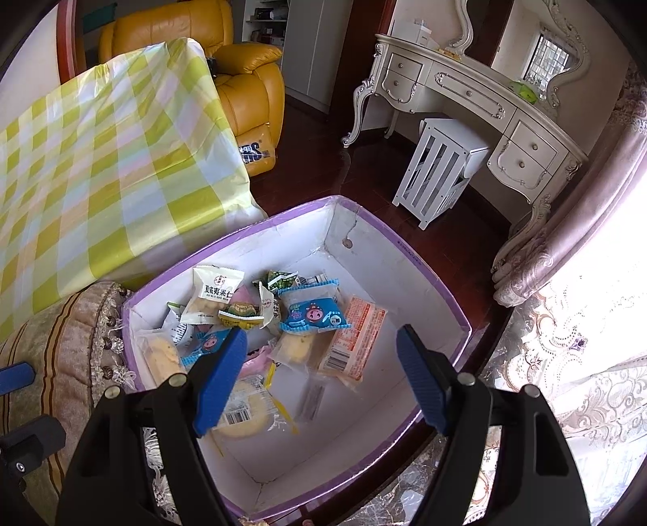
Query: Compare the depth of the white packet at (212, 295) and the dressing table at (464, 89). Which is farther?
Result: The dressing table
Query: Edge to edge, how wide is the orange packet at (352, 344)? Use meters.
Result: 0.048 m
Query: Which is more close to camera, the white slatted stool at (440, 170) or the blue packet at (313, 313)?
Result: The blue packet
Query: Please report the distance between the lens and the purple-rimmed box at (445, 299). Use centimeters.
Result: 26.6 cm
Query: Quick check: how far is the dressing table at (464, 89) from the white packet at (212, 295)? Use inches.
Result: 48.3 in
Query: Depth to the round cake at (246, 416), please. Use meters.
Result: 0.218 m
